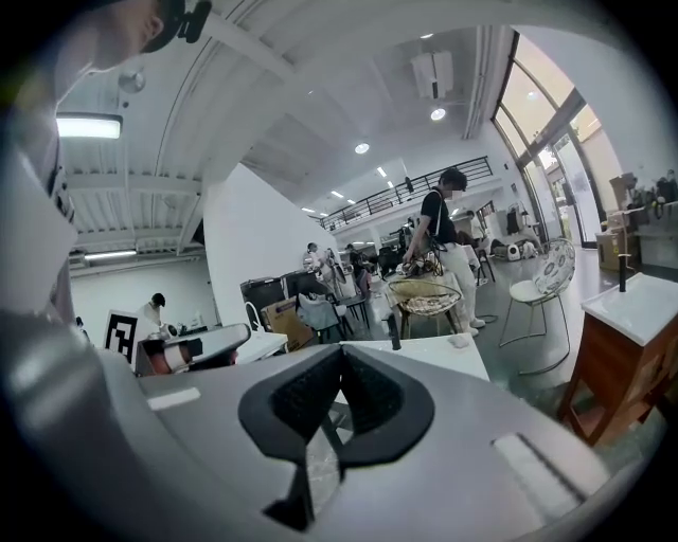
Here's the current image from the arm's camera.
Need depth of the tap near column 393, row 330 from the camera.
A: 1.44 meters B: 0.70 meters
B
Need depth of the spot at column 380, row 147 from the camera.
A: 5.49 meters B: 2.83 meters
A
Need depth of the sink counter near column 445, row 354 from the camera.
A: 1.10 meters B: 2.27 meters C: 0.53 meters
C
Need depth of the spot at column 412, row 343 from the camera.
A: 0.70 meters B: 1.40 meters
A
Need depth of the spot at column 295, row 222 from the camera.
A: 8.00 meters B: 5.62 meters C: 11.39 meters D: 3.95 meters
D
